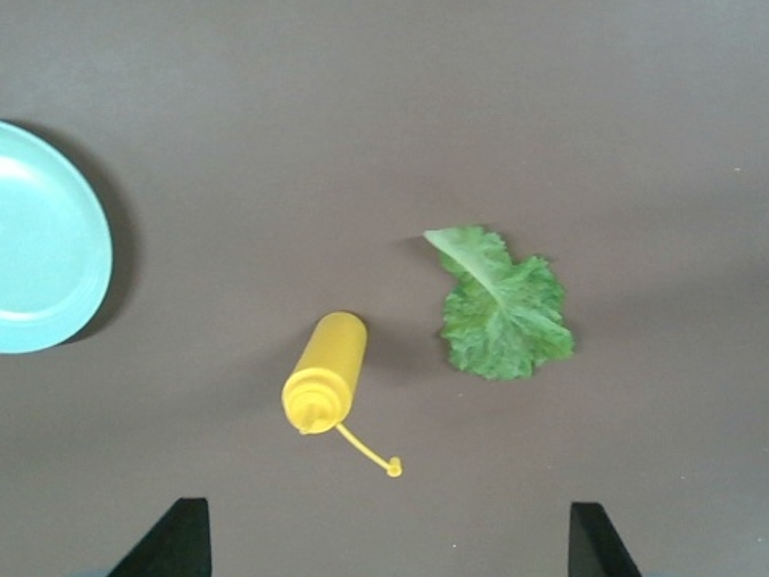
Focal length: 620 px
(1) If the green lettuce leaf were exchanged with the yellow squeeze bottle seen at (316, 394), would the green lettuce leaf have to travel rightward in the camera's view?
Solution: No
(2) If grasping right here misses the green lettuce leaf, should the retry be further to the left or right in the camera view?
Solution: Right
